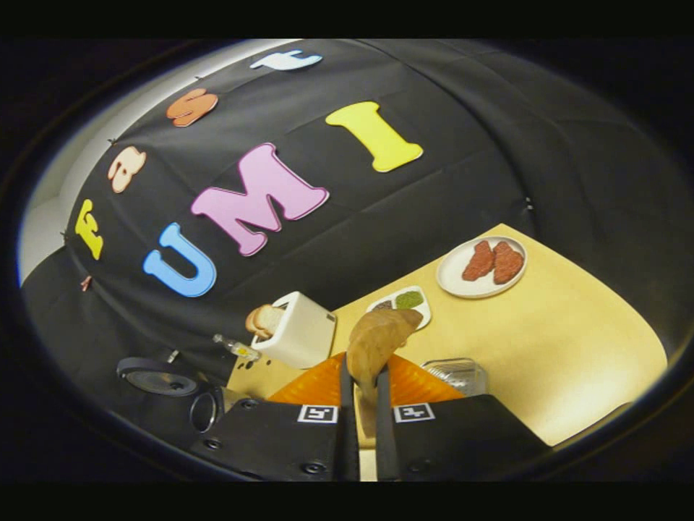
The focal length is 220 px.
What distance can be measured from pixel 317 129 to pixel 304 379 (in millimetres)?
602

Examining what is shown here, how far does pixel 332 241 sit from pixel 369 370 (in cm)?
56.1

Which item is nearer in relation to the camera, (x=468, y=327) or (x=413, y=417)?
(x=413, y=417)

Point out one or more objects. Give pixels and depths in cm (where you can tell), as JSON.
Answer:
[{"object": "plate", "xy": [482, 265], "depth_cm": 39.5}, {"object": "chopstick holder", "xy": [297, 329], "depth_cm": 47.2}, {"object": "wooden spoon", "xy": [379, 338]}, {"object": "clear container", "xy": [456, 373]}, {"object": "dish", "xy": [404, 299], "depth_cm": 48.0}]

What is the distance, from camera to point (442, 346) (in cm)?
32.1

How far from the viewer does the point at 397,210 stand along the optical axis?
0.603m

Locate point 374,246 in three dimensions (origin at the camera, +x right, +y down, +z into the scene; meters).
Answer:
(0.083, -0.049, 0.658)

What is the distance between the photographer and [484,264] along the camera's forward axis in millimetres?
394

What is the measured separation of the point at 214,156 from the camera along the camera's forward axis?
47.4 centimetres

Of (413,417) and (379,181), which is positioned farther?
(379,181)

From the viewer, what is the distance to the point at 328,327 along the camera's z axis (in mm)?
564

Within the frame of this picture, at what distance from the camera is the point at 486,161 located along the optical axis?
50.9 centimetres

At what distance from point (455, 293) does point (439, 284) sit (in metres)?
0.077

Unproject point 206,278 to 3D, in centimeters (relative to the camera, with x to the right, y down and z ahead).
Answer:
(-55.1, 6.7, 71.3)

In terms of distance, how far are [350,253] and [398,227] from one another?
0.561 ft

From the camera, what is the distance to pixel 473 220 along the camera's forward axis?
616mm

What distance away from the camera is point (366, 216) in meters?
0.611

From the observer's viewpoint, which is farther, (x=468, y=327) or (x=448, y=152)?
(x=448, y=152)
